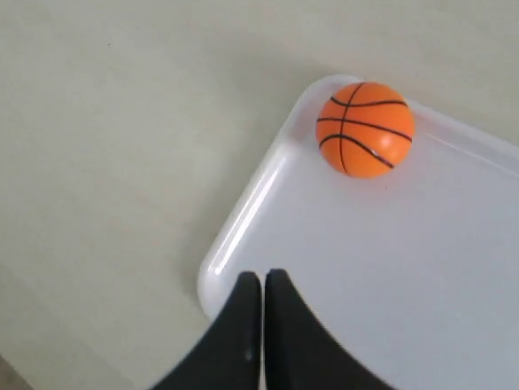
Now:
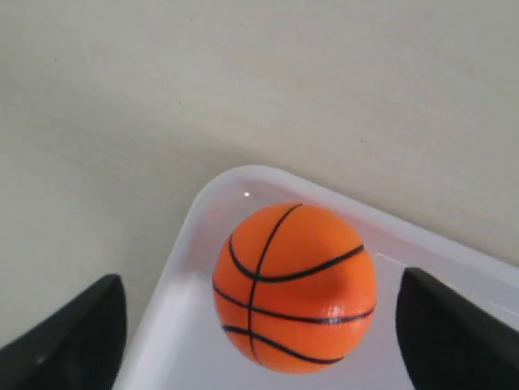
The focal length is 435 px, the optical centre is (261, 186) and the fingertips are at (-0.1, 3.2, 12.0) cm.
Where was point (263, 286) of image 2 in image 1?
[352, 109]
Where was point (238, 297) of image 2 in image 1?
[336, 116]
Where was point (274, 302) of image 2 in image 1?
[356, 117]
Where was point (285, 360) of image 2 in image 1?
[359, 153]
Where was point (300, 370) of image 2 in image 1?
[367, 172]
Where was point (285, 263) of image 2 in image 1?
[364, 100]
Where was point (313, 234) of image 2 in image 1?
[379, 90]
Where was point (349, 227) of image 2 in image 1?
[397, 94]
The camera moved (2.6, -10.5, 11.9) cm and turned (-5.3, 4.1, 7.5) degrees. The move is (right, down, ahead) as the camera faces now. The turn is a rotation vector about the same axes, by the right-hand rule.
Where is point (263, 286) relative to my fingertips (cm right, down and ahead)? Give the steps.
Same point in image 1: (352, 109)
Lens distortion: small
Corrected for the turn = (352, 109) rotated by (5.3, -4.1, -7.5) degrees = (308, 59)
Parallax in y = 59 - 286 = -227 px
Pixels from centre = 59 - 186 = -127 px
Depth = (focal length * move down - pixels from centre * move ahead) / parallax = (435 * (-10.5) - (-127) * 11.9) / (-227) = (-4567.5 - (-1511.3)) / (-227) = -3056.2 / (-227) = 13.5 cm
Right of the camera = (x - centre x) * depth / focal length = (263 - 261) * 13.5 / 435 = 0.1 cm
Down from the camera = (y - centre y) * depth / focal length = (286 - 186) * 13.5 / 435 = 3.1 cm
Offset = (right, down, depth) - fingertips = (0.1, 3.1, 13.5) - (-0.1, 3.2, 12.0) = (0.2, -0.1, 1.5) cm
Between the fingers? maybe
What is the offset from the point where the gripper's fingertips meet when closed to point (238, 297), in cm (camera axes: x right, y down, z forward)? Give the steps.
Same point in image 1: (336, 116)
Lens distortion: small
Corrected for the turn = (336, 116) rotated by (5.3, -4.1, -7.5) degrees = (293, 68)
Parallax in y = 68 - 297 = -229 px
Pixels from centre = 68 - 186 = -118 px
Depth = (focal length * move down - pixels from centre * move ahead) / parallax = (435 * (-10.5) - (-118) * 11.9) / (-229) = (-4567.5 - (-1404.2)) / (-229) = -3163.3 / (-229) = 13.8 cm
Right of the camera = (x - centre x) * depth / focal length = (238 - 261) * 13.8 / 435 = -0.7 cm
Down from the camera = (y - centre y) * depth / focal length = (297 - 186) * 13.8 / 435 = 3.5 cm
Offset = (right, down, depth) - fingertips = (-0.7, 3.5, 13.8) - (-0.1, 3.2, 12.0) = (-0.6, 0.3, 1.8) cm
Between the fingers? no
